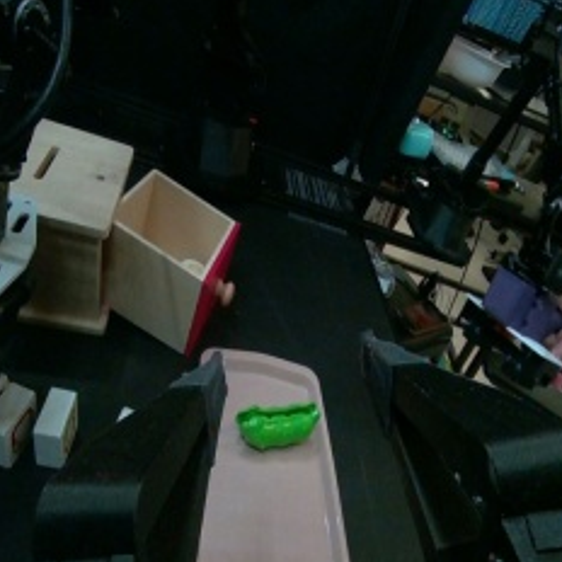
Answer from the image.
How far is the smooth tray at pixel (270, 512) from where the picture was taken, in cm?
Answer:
36.3
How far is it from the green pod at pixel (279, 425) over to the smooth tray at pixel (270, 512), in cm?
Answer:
6.4
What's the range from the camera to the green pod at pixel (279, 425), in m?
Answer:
0.391
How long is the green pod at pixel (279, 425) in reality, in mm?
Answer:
81
